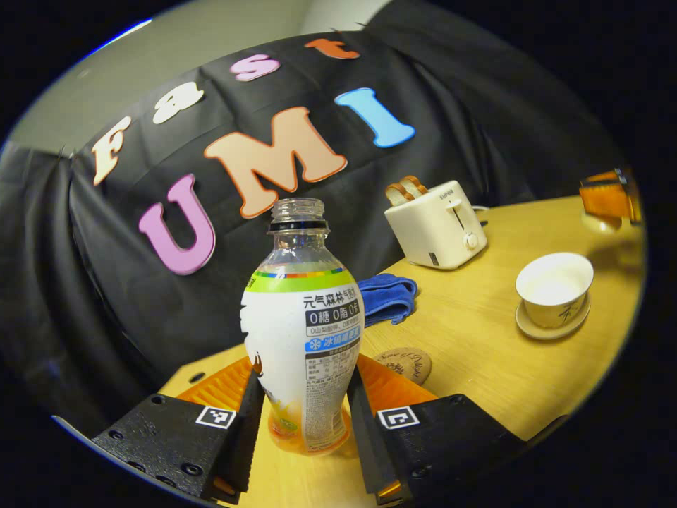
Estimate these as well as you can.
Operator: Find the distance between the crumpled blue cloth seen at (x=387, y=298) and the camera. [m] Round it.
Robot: 0.35m.
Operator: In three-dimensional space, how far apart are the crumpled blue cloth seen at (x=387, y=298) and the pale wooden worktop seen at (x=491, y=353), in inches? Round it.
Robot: 8in.
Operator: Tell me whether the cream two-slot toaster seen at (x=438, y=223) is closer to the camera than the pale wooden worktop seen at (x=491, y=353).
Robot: No.
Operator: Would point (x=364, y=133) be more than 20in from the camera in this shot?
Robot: Yes.
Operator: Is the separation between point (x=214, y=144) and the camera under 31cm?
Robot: No.
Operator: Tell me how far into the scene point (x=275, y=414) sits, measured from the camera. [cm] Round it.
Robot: 10cm.
